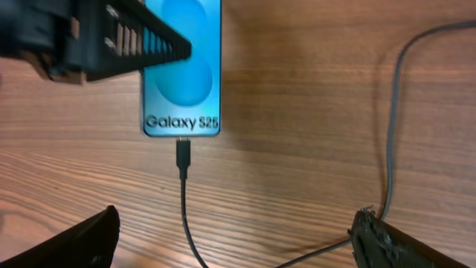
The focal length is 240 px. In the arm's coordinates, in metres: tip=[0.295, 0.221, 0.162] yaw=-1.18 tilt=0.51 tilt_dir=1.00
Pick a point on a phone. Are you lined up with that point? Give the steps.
Phone: at (181, 83)
Going straight down, the gripper lands at: (286, 164)
Error right in the picture ≈ -0.075 m
Error up in the picture ≈ 0.075 m
Picture right, in the arm's axes = (cos(yaw), sin(yaw)) = (cos(-1.18), sin(-1.18)) = (0.381, -0.925)
Picture up, in the arm's axes = (-sin(yaw), cos(yaw)) = (0.925, 0.381)
Move = error right * picture right + error up * picture up = -0.075 * (0.381, -0.925) + 0.075 * (0.925, 0.381) = (0.041, 0.098) m
Target = tip + move = (0.295, 0.221) + (0.041, 0.098) = (0.336, 0.319) m
Distance to move = sqrt(0.041^2 + 0.098^2) = 0.106 m
Lined up (within 0.02 m)? 0.106 >= 0.02, so no
